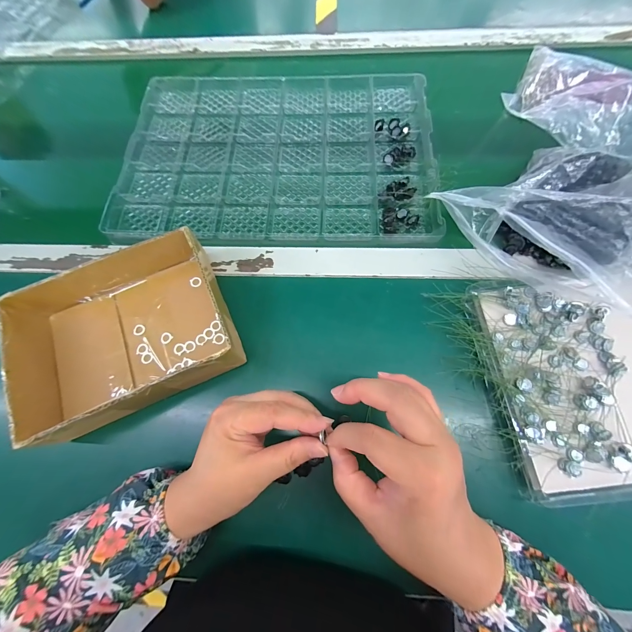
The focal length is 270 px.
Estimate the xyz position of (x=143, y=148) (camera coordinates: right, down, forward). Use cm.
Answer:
(-26.8, -26.0, 42.0)

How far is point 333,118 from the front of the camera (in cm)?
43.6

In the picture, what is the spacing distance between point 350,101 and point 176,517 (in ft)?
1.905

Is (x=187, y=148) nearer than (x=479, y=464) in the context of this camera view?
No

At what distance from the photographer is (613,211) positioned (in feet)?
0.756

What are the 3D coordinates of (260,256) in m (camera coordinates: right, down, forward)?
(-0.072, -0.076, 0.347)

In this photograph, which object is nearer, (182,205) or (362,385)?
(362,385)

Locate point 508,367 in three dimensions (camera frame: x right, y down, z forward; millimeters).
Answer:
(191, 51, 267)

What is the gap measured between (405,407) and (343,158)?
37.9 centimetres

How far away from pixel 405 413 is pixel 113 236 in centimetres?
42.1

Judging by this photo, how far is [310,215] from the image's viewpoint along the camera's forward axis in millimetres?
371

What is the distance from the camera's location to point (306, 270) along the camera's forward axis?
1.108 feet

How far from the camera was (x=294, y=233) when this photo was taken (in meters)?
0.363

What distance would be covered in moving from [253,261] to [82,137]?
1.728 m

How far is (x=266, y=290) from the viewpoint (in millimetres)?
331

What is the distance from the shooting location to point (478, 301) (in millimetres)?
295

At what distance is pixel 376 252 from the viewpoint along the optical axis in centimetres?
34.3

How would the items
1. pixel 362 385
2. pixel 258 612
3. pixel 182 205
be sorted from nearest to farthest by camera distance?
pixel 362 385, pixel 258 612, pixel 182 205

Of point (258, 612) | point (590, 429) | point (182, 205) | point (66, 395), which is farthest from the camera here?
point (182, 205)

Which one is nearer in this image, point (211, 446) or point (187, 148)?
point (211, 446)

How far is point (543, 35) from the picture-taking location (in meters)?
0.479

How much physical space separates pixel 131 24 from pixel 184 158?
91.4cm
